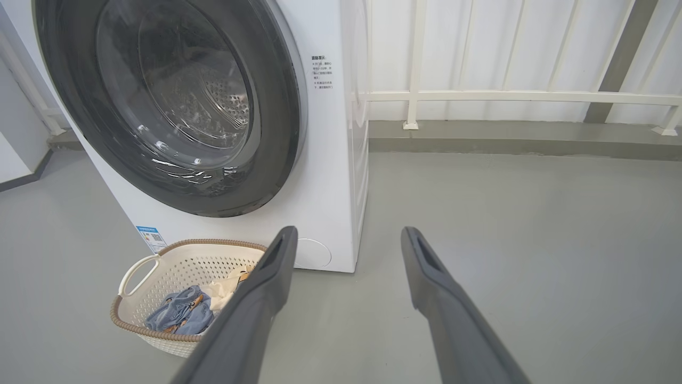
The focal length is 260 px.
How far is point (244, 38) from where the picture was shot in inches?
13.10

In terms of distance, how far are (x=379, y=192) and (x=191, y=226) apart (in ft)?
1.956

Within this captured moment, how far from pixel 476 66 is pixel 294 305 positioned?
114.2 cm

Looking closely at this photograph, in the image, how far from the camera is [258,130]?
406 mm

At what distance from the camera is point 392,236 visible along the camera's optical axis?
2.450 feet

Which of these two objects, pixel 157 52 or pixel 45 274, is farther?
pixel 45 274

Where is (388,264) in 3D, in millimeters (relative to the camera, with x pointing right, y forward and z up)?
(125, 665, -184)

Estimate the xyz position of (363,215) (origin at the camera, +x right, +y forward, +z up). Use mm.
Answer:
(70, 752, -68)

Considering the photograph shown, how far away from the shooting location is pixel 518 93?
3.494ft

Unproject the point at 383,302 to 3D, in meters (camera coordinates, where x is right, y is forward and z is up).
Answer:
(0.098, 0.576, -0.242)

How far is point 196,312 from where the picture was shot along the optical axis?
531 mm

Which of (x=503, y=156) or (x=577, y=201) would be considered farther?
(x=503, y=156)

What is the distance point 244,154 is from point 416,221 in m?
0.547

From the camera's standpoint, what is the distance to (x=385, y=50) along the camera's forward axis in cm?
111.1

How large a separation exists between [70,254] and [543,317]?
126.9cm

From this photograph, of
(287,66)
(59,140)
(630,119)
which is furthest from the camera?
(59,140)

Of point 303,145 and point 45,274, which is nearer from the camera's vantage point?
point 303,145

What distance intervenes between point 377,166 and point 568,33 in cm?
85.8

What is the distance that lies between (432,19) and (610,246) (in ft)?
3.164

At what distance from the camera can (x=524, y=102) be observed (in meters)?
1.204

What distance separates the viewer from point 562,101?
1.073 meters

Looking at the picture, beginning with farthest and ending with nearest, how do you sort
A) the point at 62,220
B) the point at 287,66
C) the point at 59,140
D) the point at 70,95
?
the point at 59,140 > the point at 62,220 > the point at 70,95 > the point at 287,66

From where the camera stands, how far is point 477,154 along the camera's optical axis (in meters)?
1.137
